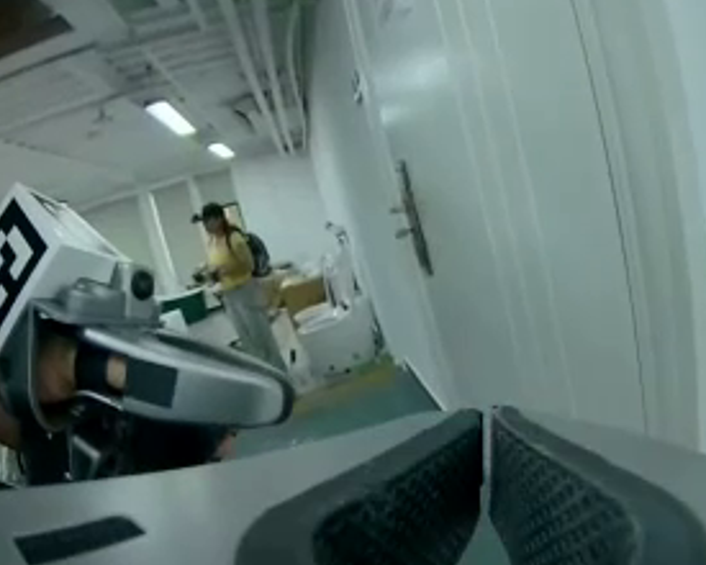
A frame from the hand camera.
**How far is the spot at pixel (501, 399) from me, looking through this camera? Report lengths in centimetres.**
95.8 centimetres.

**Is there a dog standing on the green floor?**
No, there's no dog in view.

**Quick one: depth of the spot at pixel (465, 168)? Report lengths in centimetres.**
72.2 centimetres.

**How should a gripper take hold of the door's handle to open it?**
Grip the lever firmly and turn it gently

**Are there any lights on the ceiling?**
Yes, they're lit

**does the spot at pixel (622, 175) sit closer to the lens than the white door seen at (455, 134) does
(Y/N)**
Y.

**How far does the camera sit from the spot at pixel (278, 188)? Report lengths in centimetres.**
518.2 centimetres.

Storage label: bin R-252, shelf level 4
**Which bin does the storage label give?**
Bin R-252

